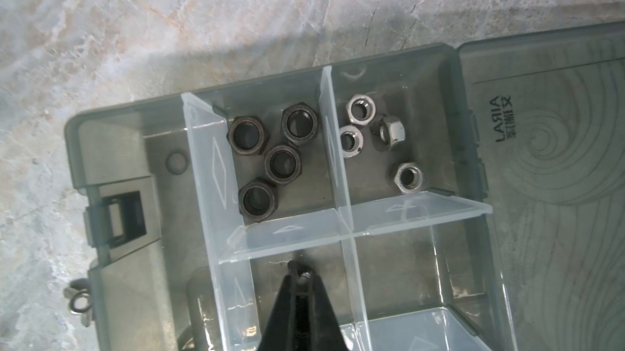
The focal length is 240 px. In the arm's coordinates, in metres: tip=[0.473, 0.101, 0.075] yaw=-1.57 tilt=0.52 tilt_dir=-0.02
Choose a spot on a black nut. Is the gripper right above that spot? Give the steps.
Black nut: pixel (298, 117)
Going straight down, the gripper lands at: (294, 289)
Offset right in the picture ≈ 0.003 m
Offset up in the picture ≈ 0.077 m
Picture right, in the arm's axes = (cos(yaw), sin(yaw)) = (cos(-1.57), sin(-1.57)) = (0.001, -1.000)
Picture up, in the arm's axes = (-sin(yaw), cos(yaw)) = (1.000, 0.001)
Move = offset right × picture right + offset up × picture up = 0.003 × (0.001, -1.000) + 0.077 × (1.000, 0.001) = (0.077, -0.003) m
Target = tip + move = (0.473, 0.101) + (0.077, -0.003) = (0.550, 0.098) m
Distance to move = √(0.077² + (-0.003)²) = 0.077 m
Lined up (within 0.02 m)? 0.077 ≥ 0.02, so no
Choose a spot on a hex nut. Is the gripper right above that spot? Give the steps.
Hex nut: pixel (247, 134)
Going straight down, the gripper lands at: (294, 289)
Offset right in the picture ≈ -0.030 m
Offset up in the picture ≈ 0.066 m
Picture right, in the arm's axes = (cos(yaw), sin(yaw)) = (cos(-1.57), sin(-1.57)) = (0.001, -1.000)
Picture up, in the arm's axes = (-sin(yaw), cos(yaw)) = (1.000, 0.001)
Move = offset right × picture right + offset up × picture up = -0.030 × (0.001, -1.000) + 0.066 × (1.000, 0.001) = (0.066, 0.030) m
Target = tip + move = (0.473, 0.101) + (0.066, 0.030) = (0.539, 0.131) m
Distance to move = √(0.066² + 0.030²) = 0.072 m
Lined up (within 0.02 m)? 0.072 ≥ 0.02, so no
